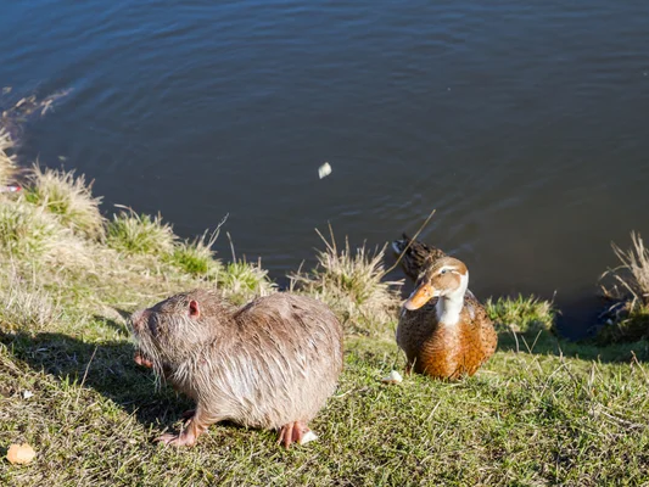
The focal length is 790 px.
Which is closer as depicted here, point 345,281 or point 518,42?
point 345,281

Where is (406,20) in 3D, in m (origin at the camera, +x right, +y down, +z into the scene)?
(1.51, -4.13, 14.58)

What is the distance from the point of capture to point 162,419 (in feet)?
13.1

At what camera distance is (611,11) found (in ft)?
47.6

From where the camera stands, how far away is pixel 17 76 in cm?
1413

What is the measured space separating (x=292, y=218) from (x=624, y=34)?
7.36 metres

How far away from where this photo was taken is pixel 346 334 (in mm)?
7269

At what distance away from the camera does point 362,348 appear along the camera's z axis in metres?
6.30

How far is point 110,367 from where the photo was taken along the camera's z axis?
4418mm

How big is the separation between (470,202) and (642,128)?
3.18 meters

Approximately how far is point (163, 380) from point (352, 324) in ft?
12.3

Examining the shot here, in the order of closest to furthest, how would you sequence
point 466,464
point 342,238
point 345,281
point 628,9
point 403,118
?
point 466,464, point 345,281, point 342,238, point 403,118, point 628,9

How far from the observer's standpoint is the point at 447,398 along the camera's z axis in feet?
14.2

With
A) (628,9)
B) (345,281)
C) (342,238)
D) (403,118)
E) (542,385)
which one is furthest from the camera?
(628,9)

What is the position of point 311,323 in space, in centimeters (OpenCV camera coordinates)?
(-6, 39, 381)

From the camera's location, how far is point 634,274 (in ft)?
28.4

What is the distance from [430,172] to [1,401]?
26.9 ft

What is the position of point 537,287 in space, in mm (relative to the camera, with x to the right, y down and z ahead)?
(2621, 547, 9723)

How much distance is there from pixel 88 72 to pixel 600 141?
8.78m

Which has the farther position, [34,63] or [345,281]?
[34,63]

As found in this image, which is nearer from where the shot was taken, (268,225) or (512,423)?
(512,423)

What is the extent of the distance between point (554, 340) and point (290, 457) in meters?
5.12

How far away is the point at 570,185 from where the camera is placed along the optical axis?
435 inches
